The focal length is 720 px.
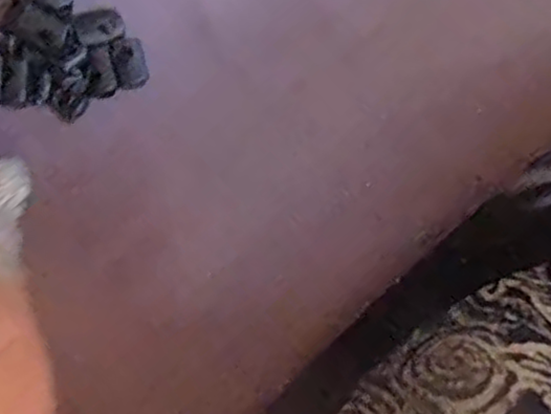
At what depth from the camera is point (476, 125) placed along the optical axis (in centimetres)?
33.1

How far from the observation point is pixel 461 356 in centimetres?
31.4

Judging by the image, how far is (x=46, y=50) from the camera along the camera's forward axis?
0.280m

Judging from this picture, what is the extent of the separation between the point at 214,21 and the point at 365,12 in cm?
7.0

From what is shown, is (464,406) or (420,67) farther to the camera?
(420,67)

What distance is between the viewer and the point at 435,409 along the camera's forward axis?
30.5 centimetres

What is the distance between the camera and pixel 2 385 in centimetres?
22.0

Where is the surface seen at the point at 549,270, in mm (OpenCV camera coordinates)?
(129, 29, 362)

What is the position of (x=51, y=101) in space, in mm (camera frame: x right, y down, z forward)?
(-92, -43, 286)

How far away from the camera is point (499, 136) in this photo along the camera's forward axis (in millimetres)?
332

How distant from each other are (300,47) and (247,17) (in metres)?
0.027

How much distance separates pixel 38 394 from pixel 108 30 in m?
0.146

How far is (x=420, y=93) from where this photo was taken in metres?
0.330

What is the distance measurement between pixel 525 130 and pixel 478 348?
99 millimetres

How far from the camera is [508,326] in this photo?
0.316m

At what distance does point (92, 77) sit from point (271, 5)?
86 mm

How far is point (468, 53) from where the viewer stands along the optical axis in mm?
333

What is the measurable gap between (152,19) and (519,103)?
0.168 m

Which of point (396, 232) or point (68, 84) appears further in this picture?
point (396, 232)

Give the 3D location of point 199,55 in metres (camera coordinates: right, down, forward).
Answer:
(-0.033, -0.066, 0.305)
